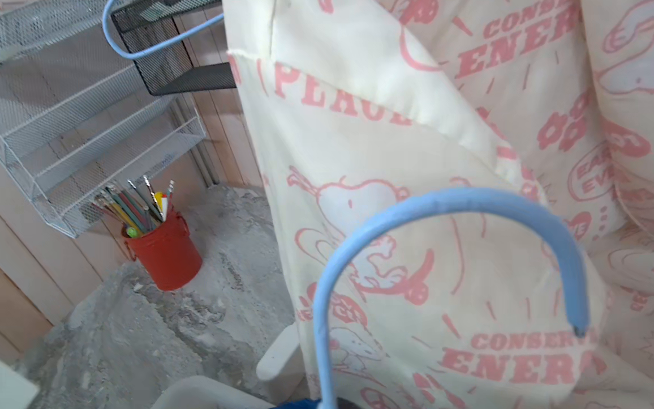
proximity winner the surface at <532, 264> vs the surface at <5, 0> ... The surface at <532, 264>.
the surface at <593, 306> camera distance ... 15.0 cm.
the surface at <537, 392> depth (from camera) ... 14.3 cm.
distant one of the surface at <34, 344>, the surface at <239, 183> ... The surface at <239, 183>.
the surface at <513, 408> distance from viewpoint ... 14.7 cm.
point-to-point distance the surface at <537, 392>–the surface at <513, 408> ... 1.1 cm.
